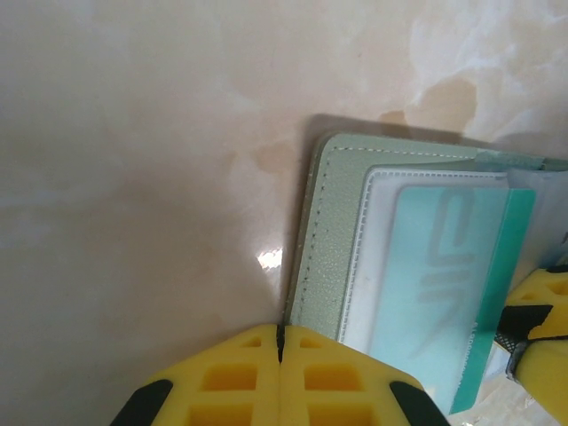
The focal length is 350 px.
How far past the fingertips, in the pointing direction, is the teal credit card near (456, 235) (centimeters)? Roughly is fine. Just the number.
2
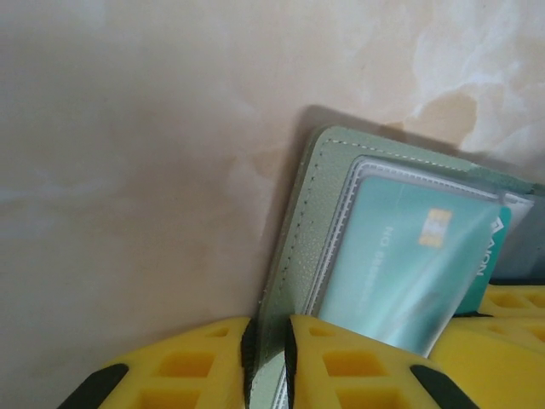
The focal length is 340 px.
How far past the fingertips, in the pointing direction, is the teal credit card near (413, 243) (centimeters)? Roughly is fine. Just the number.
1
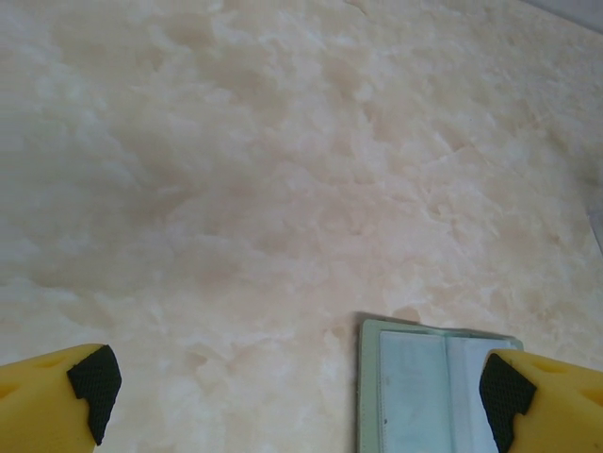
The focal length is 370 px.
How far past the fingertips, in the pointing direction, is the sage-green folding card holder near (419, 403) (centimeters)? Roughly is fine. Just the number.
10
